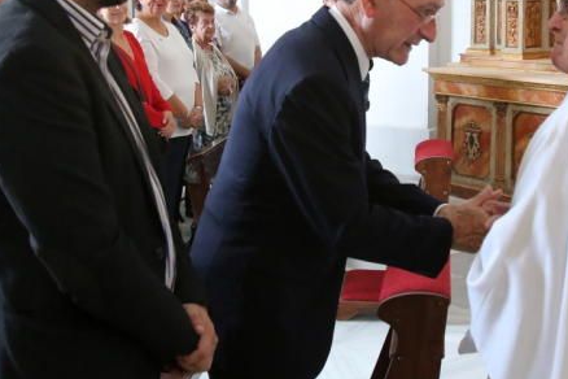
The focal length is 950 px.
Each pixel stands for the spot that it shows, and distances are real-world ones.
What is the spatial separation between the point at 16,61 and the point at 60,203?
229 mm

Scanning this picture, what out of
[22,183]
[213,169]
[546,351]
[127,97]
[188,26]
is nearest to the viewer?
[22,183]

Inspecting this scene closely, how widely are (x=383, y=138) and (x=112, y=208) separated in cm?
664

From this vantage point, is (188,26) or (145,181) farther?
(188,26)

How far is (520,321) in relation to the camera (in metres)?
2.07

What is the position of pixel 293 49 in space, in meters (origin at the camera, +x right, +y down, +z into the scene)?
(0.02, -0.32, 2.14)

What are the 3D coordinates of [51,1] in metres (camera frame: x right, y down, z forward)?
(-0.39, -0.31, 1.57)

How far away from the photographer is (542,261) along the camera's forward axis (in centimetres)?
205

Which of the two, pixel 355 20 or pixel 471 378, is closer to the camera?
pixel 355 20

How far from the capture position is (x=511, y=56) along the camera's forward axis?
270 inches

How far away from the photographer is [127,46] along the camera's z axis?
4.49 m

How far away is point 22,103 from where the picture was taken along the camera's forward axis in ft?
4.85

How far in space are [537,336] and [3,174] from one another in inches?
46.8

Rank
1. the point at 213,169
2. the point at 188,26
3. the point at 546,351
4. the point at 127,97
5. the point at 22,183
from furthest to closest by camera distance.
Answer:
the point at 188,26 → the point at 213,169 → the point at 546,351 → the point at 127,97 → the point at 22,183

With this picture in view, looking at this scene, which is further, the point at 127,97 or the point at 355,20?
the point at 355,20

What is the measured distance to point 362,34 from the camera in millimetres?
2238

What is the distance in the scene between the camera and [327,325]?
7.42 ft

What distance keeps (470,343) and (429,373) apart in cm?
13

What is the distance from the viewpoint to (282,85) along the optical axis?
209cm

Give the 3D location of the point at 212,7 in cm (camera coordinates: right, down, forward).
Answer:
(-47, -118, 612)

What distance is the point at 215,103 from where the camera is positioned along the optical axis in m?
5.99

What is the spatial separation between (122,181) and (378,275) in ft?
8.43

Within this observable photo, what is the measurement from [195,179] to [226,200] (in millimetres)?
1598
